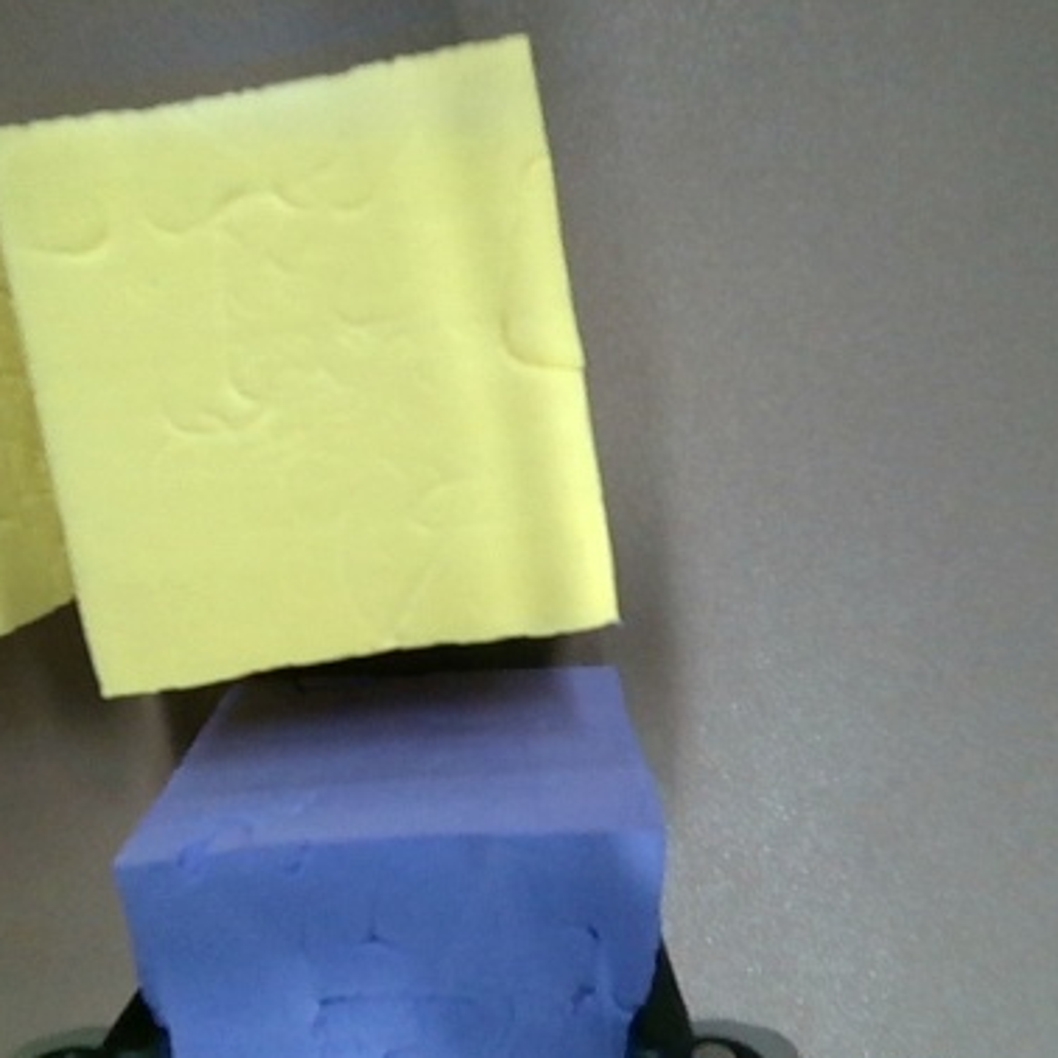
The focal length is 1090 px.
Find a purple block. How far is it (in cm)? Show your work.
Position in the image: (387, 880)
Edges: (135, 948), (656, 948)
Size in the image = 656 - 135 = 521 px
Real size ≈ 5.8 cm
Distance from the camera = focal length * real size / size in the image = 1090 * 5.8 / 521 = 12.1 cm
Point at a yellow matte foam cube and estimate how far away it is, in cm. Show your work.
Position in the image: (295, 292)
Edges: (256, 91), (356, 653)
Size in the image = sqrt((356 - 256)^2 + (653 - 91)^2) = 571 px
Real size ≈ 6.2 cm
Distance from the camera = focal length * real size / size in the image = 1090 * 6.2 / 571 = 11.8 cm
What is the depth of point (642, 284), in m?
0.17
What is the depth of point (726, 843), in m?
0.18
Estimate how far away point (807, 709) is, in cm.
18.2
